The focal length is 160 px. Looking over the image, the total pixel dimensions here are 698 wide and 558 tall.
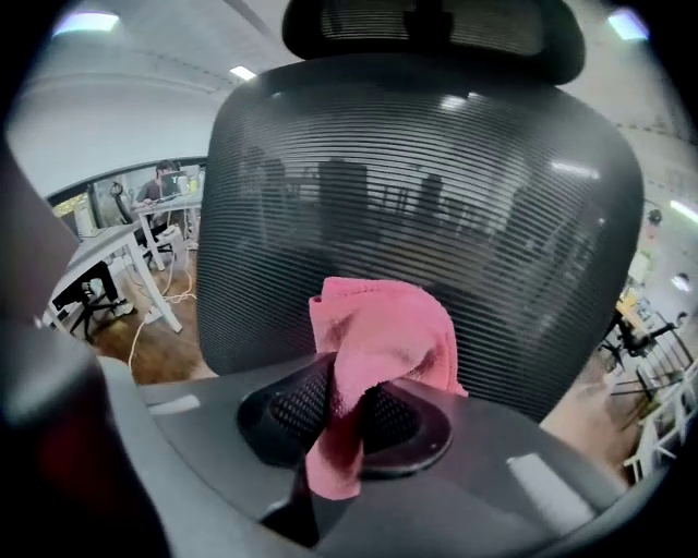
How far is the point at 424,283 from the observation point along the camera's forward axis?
0.096 metres

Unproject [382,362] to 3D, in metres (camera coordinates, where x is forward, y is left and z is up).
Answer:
(0.086, -0.018, -0.048)

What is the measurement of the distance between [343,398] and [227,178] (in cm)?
22.4

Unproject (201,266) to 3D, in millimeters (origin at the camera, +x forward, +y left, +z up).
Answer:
(158, 179, 13)

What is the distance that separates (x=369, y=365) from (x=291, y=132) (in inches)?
7.39

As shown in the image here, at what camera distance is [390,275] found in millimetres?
102

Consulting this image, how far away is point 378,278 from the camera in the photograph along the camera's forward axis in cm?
10.4

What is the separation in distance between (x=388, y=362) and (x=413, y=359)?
0.051 ft

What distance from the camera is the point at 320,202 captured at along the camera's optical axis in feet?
0.365

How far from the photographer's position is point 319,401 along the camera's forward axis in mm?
78

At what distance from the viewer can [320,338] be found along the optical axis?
10.5 cm

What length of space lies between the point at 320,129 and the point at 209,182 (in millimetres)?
147

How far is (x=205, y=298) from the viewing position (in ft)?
0.526

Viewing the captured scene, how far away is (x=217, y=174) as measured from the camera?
139 mm

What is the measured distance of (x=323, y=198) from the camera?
11.1 centimetres

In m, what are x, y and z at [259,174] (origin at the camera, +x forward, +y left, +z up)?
(0.125, 0.083, 0.093)

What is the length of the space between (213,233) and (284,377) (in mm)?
176
